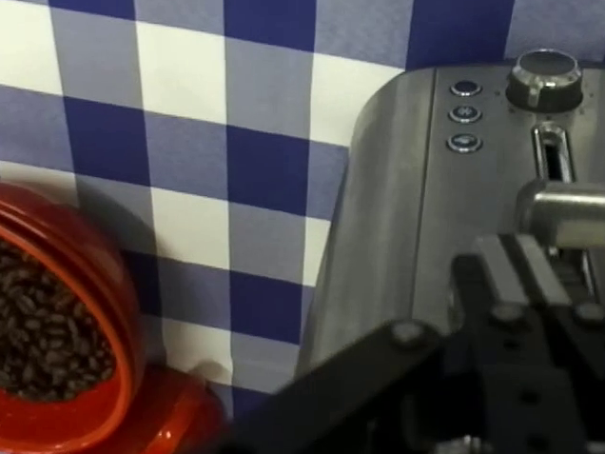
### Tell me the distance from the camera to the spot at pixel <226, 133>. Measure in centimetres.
34.7cm

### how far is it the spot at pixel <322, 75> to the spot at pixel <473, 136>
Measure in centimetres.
11.1cm

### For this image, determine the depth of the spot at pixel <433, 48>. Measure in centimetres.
29.9cm

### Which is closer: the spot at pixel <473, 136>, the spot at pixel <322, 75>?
the spot at pixel <473, 136>

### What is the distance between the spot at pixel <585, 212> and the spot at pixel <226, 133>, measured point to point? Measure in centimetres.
21.3cm

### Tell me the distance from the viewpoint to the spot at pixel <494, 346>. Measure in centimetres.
11.5cm

